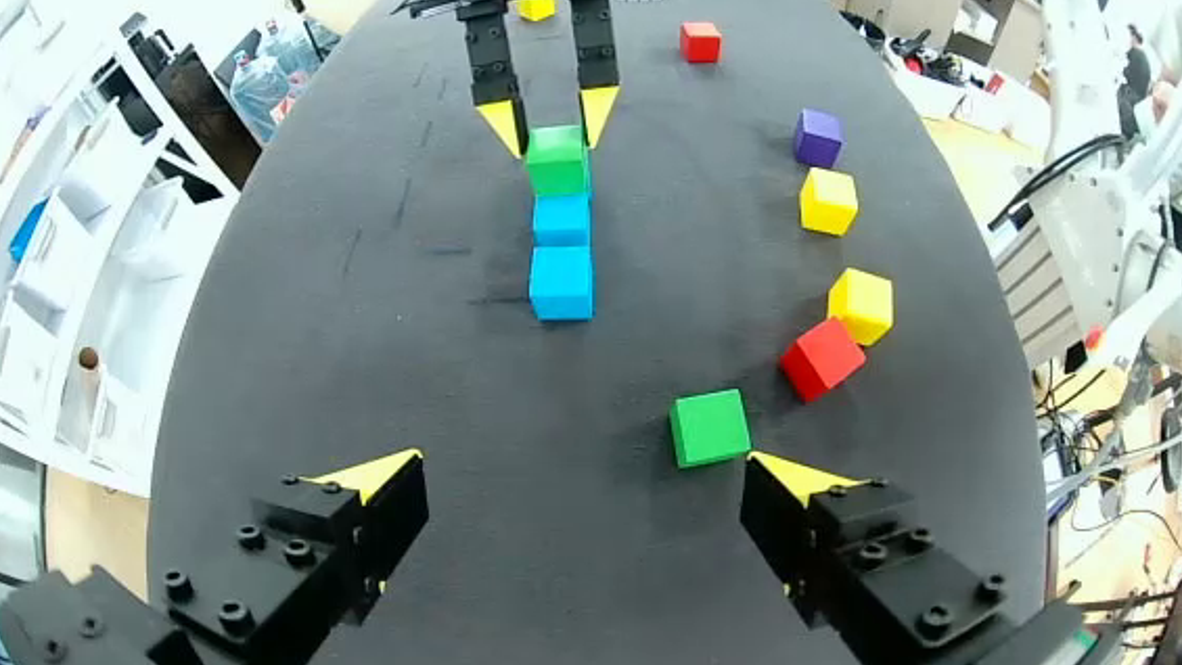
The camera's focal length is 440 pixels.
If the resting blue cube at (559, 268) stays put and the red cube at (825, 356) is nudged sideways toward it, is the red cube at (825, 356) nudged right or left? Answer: Left.
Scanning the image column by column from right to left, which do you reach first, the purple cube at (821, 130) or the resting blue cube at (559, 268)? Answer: The purple cube.
